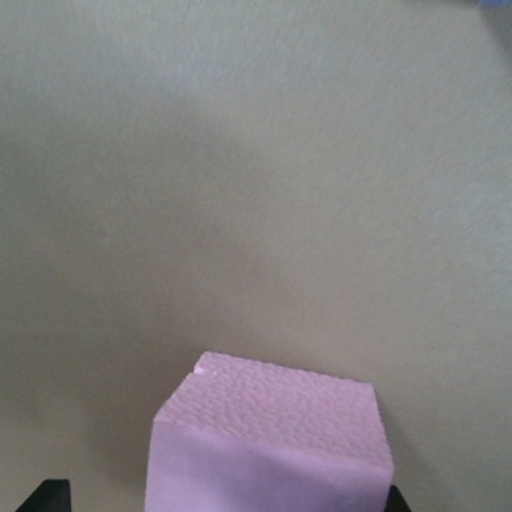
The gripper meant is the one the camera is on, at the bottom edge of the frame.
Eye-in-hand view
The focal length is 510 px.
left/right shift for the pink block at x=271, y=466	right: 0.6 inches
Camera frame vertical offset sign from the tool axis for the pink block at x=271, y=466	up
